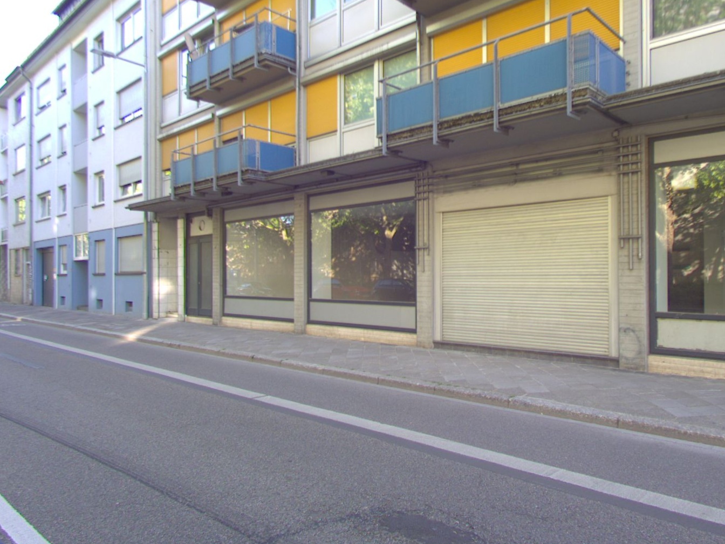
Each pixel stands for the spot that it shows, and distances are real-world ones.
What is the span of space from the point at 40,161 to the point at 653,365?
31.6 m

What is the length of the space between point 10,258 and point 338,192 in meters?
29.7

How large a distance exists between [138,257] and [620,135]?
17.6 metres

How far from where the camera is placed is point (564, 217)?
8475 millimetres

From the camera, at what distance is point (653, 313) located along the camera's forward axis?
752 cm

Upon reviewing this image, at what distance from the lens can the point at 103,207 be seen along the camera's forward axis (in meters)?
22.8

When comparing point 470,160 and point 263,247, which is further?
point 263,247

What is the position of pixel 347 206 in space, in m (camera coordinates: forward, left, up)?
(12.23, 0.30, 1.44)

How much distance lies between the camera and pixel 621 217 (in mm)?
7715

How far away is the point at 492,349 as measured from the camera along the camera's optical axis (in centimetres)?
939

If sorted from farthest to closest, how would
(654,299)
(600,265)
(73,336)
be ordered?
(73,336) > (600,265) > (654,299)

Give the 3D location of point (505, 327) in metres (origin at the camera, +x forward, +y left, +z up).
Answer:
(9.27, -2.52, -0.95)

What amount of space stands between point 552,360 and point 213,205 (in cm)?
1126

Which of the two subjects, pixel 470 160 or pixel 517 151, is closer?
pixel 517 151

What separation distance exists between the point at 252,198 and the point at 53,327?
32.4 feet

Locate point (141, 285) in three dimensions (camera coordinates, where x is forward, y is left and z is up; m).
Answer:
(19.95, 7.82, -0.45)

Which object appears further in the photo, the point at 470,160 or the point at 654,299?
the point at 470,160

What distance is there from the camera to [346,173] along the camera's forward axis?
11.6m

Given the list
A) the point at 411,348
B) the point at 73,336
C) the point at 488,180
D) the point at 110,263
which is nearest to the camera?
the point at 488,180

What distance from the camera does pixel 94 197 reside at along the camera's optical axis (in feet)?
77.8

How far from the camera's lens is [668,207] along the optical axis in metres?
7.87

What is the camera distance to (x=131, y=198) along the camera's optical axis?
20.6m

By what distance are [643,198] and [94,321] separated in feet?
61.4
